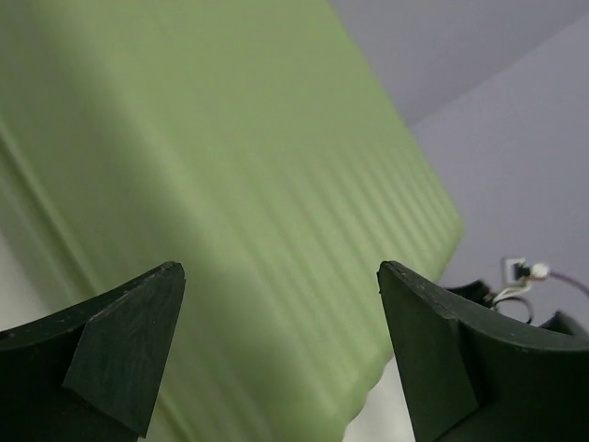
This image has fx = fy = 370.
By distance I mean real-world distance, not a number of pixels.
Operator: Compute the norm of the vector from the spot at pixel (437, 60) to the spot at pixel (139, 309). Write numbers in words.
Robot: Eighty-four centimetres.
Operator: Depth reading at the spot at pixel (309, 170)? Write numbers in words.
Robot: Thirty centimetres.
Operator: Compare the depth of the spot at pixel (312, 399) and the spot at pixel (536, 225). Which is farther?
Robot: The spot at pixel (536, 225).
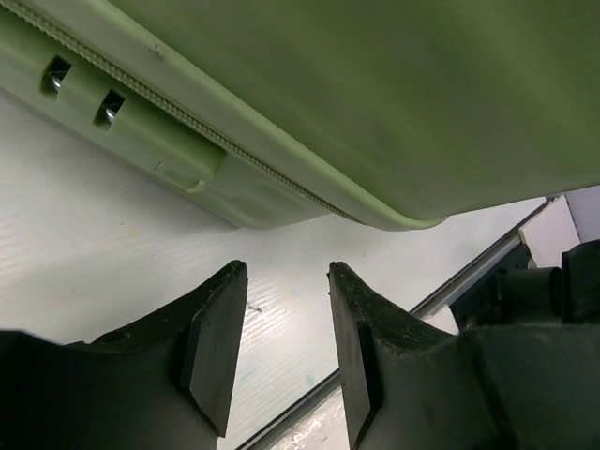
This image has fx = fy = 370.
Operator: Compute the norm of the vector from the spot at pixel (59, 53) to the spot at pixel (551, 202). Write numbers in words.
Robot: Sixty-five centimetres.
Operator: Depth reading at the spot at pixel (97, 201)? Write numbers in words.
Robot: Twenty centimetres.
Operator: Compare the depth of the spot at pixel (279, 320) and the spot at pixel (551, 202). Which is farther?
Robot: The spot at pixel (551, 202).
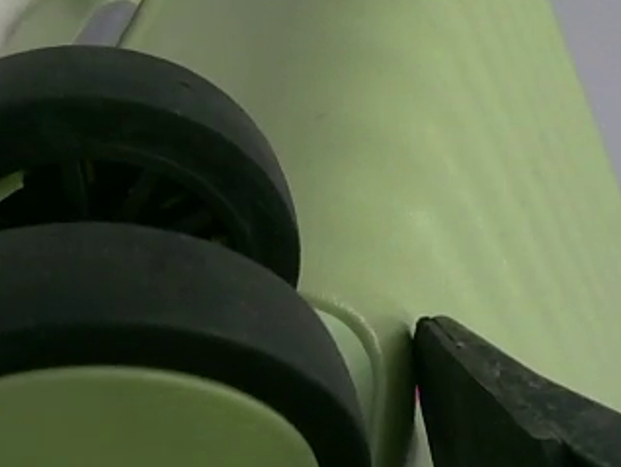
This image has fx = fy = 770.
Operator: Compute the norm of the vector from the spot at pixel (235, 413) to the spot at pixel (198, 57). Write numbers in words.
Robot: Fourteen centimetres.
Operator: Depth reading at the spot at pixel (438, 215)? Write numbers in words.
Robot: Eighteen centimetres.
Operator: Compare the depth of the spot at pixel (235, 413) and the spot at pixel (418, 102). Which is farther?
Robot: The spot at pixel (418, 102).
